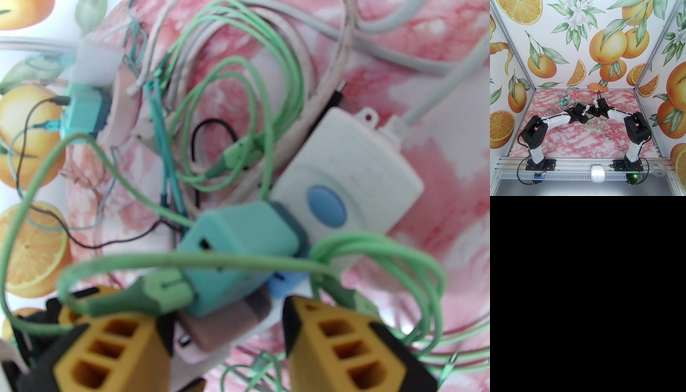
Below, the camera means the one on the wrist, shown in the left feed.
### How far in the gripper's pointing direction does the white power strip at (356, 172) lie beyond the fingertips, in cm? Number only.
1.9

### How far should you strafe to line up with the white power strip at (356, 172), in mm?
right 43

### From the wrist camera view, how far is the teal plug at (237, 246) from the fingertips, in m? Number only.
0.033

